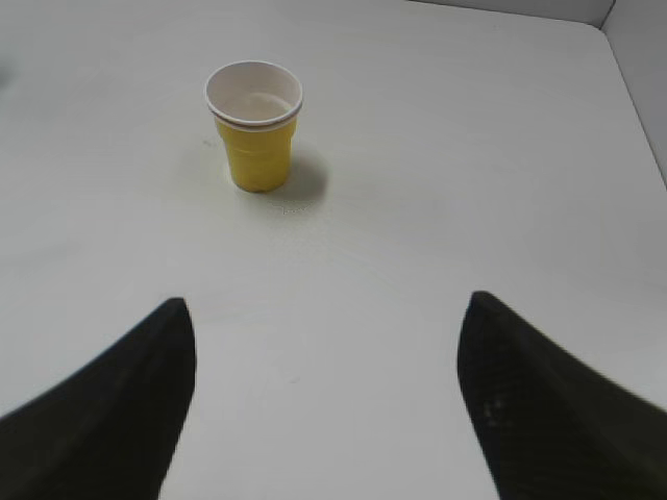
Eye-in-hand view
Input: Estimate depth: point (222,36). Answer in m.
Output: roughly 0.529 meters
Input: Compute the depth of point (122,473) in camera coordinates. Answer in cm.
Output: roughly 7.9 centimeters
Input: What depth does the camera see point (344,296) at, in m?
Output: roughly 0.357 meters
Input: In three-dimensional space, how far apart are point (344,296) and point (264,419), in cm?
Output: roughly 9.7 centimeters
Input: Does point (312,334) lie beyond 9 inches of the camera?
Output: yes
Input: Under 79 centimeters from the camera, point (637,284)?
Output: yes
